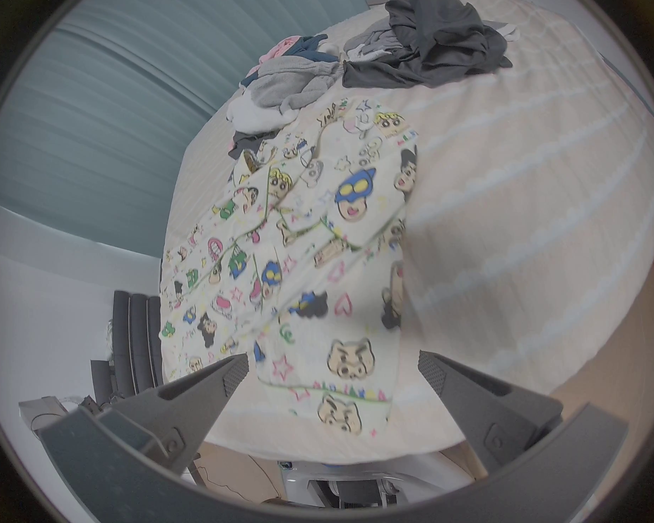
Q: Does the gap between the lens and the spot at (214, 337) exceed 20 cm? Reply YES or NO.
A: YES
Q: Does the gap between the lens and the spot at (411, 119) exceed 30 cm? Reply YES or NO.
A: NO
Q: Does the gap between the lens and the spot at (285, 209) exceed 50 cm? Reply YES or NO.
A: NO
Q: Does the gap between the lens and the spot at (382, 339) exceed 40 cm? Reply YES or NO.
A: NO
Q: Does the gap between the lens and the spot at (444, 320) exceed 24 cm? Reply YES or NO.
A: NO
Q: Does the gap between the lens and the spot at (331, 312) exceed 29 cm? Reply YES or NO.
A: NO
